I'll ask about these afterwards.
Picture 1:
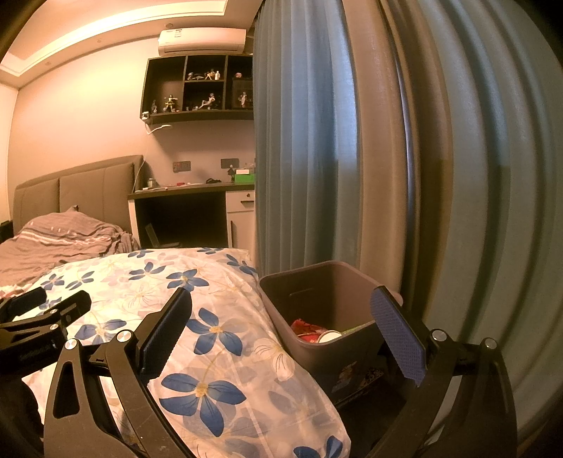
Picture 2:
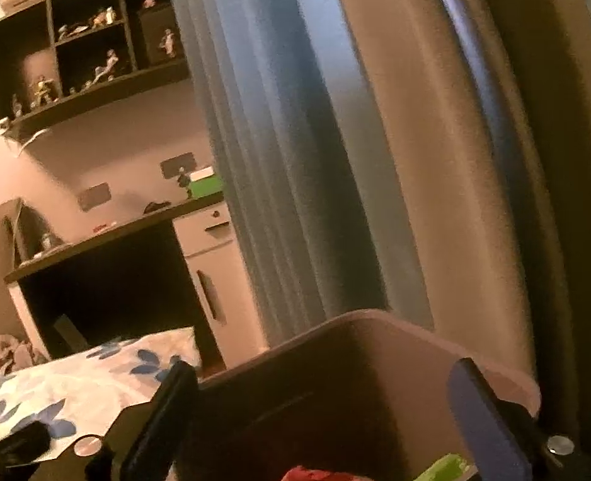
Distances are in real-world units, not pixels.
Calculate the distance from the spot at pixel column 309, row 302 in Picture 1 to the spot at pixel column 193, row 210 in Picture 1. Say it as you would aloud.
One hundred forty-two centimetres.
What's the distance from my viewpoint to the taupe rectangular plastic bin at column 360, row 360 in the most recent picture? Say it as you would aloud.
Thirty-eight centimetres.
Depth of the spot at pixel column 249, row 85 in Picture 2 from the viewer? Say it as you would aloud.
Seventy-two centimetres.
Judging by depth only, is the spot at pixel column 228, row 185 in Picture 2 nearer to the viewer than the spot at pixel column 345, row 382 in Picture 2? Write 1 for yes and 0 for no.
0
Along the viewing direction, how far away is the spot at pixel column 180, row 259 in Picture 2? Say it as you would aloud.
One hundred forty-seven centimetres.
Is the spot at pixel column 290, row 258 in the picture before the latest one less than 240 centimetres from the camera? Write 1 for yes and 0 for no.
1
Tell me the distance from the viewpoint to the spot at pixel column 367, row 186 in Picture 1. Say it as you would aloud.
Fifty-four centimetres.
